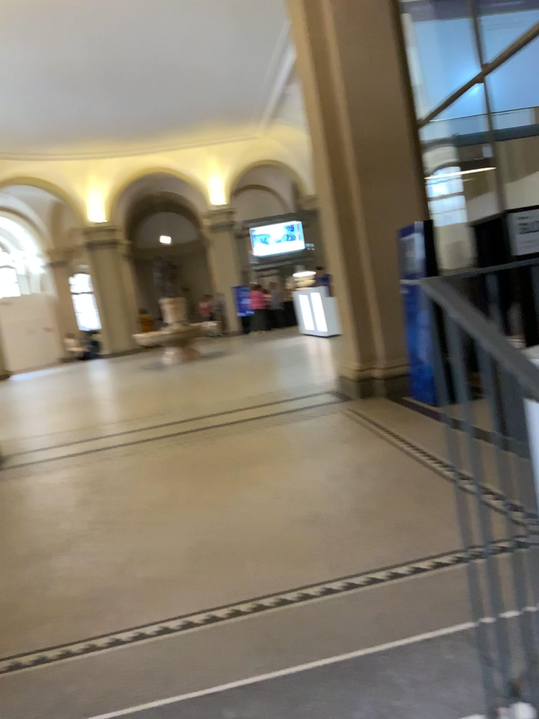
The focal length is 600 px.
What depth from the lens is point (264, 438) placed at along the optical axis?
14.7 feet

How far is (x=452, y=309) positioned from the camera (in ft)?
3.77

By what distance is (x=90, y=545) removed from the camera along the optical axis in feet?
9.47

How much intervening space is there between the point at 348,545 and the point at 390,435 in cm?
167

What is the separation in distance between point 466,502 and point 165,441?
303cm

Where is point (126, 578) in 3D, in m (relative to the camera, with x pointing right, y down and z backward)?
(-0.58, 0.89, -2.43)

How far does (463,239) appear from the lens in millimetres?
3559

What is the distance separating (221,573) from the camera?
91.5 inches

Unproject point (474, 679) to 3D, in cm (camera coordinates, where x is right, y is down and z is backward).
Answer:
(50, 80, -149)

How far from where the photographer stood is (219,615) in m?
2.01

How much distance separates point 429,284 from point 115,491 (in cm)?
296

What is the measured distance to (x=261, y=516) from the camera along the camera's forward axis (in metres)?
2.87

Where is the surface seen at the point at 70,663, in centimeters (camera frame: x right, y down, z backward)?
(-63, 96, -189)

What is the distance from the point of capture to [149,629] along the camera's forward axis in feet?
6.57

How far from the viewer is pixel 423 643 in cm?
166

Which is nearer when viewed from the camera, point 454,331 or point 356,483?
point 454,331

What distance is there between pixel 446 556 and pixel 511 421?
3.96 feet

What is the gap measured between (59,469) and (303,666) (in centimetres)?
338

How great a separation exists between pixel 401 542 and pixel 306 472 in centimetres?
119
